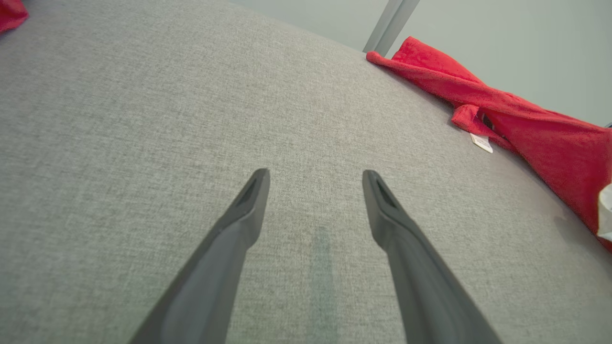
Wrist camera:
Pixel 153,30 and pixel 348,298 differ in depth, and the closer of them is pixel 348,298.
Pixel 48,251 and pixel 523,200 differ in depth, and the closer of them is pixel 48,251.
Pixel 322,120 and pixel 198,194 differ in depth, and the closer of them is pixel 198,194.
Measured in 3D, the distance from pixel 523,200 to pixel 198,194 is 30 centimeters.
